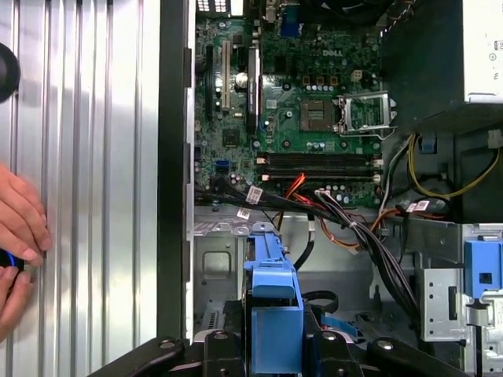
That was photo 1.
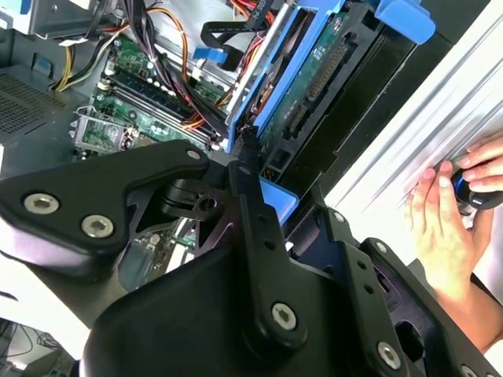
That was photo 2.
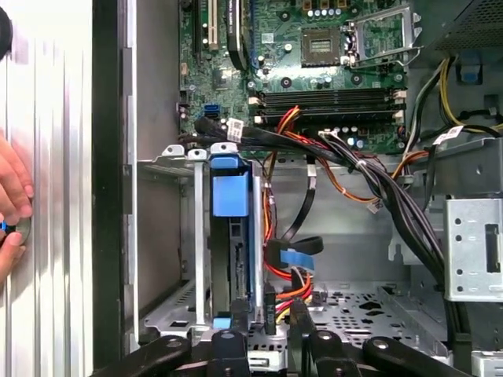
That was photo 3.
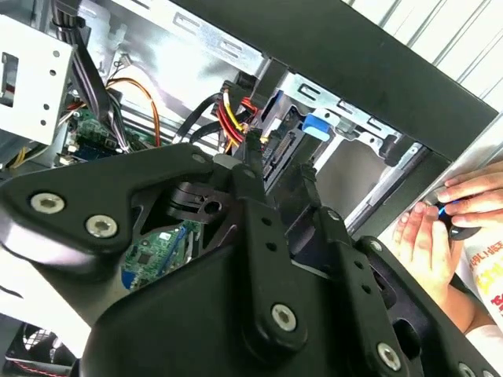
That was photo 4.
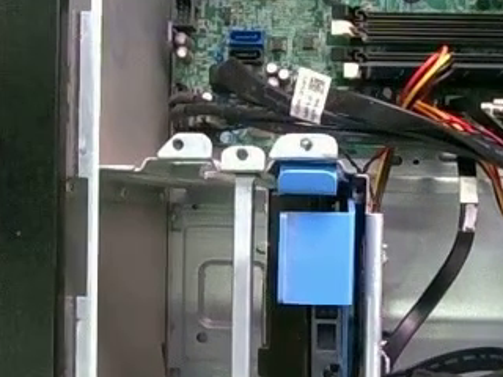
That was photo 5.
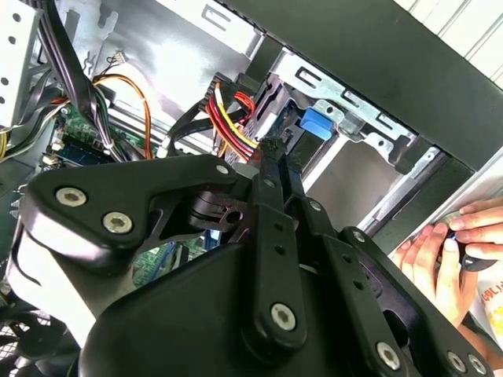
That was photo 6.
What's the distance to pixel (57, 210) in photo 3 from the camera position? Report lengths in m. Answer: 0.384m
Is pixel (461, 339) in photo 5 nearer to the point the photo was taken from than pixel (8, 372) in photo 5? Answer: nope
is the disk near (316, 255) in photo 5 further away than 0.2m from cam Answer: nope
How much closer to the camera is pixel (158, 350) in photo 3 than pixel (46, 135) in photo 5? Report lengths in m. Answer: 0.067m
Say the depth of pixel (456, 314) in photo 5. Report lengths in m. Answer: 0.318m
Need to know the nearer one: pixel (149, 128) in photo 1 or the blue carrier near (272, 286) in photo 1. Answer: the blue carrier near (272, 286) in photo 1
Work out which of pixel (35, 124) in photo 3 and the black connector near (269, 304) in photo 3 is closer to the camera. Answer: the black connector near (269, 304) in photo 3
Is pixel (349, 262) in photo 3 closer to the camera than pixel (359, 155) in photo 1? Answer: yep
